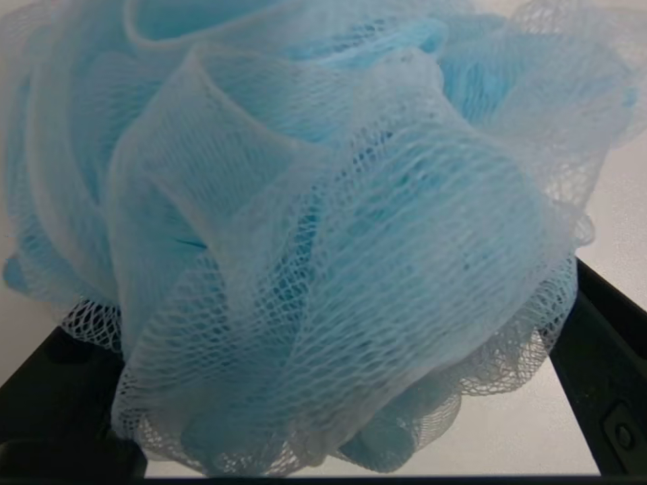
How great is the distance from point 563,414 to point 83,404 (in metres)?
0.170

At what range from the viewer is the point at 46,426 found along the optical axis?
62 mm

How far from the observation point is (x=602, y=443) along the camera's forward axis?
0.280ft

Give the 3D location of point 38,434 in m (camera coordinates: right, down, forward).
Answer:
(-0.041, 0.028, 0.060)

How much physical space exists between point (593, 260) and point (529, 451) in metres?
0.078

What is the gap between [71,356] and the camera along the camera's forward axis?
7.4cm

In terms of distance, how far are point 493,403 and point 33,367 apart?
6.12 inches

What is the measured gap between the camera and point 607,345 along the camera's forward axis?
3.27 inches

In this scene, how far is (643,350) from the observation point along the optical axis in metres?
0.081

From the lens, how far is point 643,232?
16.5cm

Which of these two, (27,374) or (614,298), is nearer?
(27,374)

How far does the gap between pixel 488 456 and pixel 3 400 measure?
165 millimetres

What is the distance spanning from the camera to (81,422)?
6.5 centimetres

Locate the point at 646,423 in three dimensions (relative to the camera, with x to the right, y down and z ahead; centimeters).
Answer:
(5.4, 3.0, 7.4)

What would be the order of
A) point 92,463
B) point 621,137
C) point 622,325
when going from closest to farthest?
point 92,463
point 622,325
point 621,137

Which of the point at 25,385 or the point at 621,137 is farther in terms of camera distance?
the point at 621,137

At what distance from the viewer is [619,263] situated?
16.6 centimetres
